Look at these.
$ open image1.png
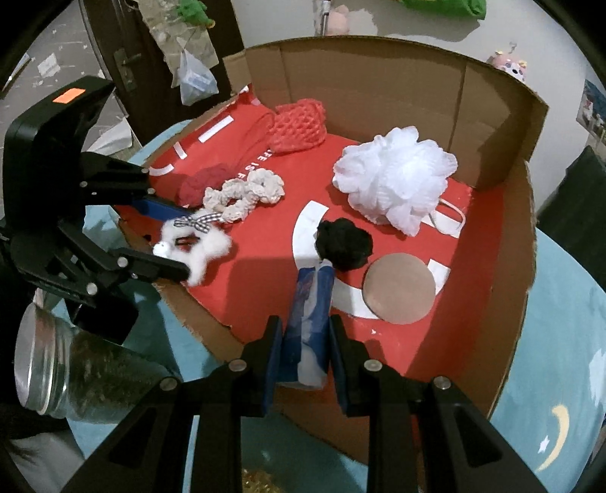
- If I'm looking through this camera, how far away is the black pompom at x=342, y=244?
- Depth: 15 centimetres.
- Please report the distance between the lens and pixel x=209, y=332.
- That's 13 centimetres.
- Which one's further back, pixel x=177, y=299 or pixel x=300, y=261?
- Pixel x=300, y=261 is the farther one.
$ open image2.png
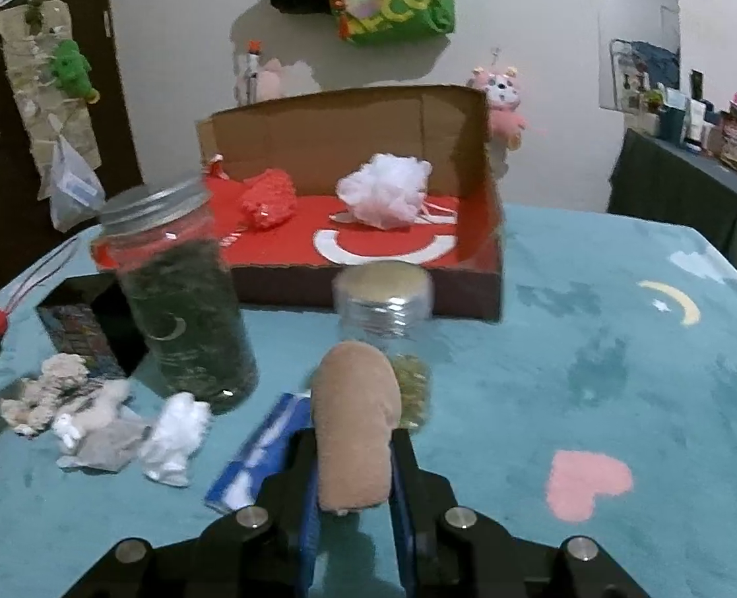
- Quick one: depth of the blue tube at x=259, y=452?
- About 17 centimetres.
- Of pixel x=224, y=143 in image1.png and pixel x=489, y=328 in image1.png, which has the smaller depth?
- Pixel x=489, y=328 in image1.png is nearer the lens.
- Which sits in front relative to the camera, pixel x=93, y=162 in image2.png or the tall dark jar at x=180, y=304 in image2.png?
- The tall dark jar at x=180, y=304 in image2.png, by the look of it.
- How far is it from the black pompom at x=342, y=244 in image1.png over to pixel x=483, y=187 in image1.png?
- The distance is about 18 centimetres.
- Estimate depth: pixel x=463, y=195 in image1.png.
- About 19 centimetres from the camera.
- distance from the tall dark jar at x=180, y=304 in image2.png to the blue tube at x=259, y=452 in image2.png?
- Straight line: 8 centimetres.
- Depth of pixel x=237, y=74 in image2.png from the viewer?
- The camera is 120 centimetres from pixel x=237, y=74 in image2.png.
